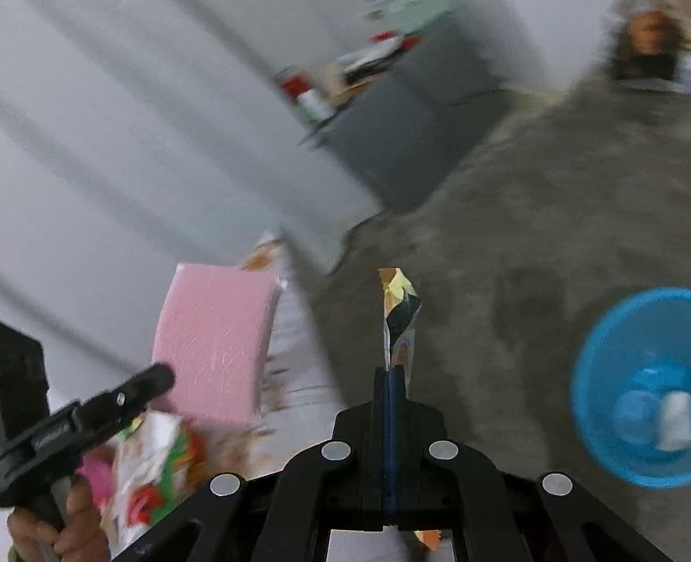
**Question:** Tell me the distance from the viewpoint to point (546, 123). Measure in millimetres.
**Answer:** 848

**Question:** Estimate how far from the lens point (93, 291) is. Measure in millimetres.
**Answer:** 1084

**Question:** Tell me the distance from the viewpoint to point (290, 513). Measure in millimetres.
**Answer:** 61

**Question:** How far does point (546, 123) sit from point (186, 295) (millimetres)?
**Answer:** 1036

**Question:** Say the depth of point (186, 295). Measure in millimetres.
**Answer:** 205

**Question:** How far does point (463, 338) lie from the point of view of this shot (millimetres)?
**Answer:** 735

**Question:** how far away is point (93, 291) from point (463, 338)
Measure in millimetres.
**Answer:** 1237

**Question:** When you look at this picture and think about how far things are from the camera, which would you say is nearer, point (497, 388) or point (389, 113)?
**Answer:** point (497, 388)

